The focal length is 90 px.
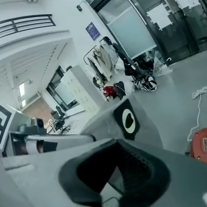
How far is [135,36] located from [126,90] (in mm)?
1546

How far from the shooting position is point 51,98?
630.1 centimetres

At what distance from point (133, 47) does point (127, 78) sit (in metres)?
0.965

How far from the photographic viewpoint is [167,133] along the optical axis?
834 millimetres

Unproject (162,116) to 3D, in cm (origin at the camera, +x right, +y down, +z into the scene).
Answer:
(77.1, 18.1, 105.6)

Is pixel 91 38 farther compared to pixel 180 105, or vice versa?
pixel 91 38

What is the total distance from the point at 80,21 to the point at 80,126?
345.2cm

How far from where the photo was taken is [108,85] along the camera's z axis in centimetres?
267.5

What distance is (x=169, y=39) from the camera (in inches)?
63.60

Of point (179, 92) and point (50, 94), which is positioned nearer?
point (179, 92)

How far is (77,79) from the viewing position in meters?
2.932

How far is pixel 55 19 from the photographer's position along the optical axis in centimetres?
234.0

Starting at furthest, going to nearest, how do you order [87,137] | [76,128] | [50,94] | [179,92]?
[50,94] > [76,128] > [179,92] > [87,137]

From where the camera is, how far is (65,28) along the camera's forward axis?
7.781ft

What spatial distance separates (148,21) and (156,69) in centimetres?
127.3

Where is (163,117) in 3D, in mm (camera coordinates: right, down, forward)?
(762, 201, 1030)

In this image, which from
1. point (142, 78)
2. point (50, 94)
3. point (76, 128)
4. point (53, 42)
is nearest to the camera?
point (142, 78)

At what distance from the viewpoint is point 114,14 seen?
1883mm

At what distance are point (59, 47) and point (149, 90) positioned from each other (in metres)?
3.345

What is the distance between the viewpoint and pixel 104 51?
1942 mm

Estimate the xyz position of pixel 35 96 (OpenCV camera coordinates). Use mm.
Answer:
(-4917, -445, 6029)

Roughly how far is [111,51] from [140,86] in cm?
108.6
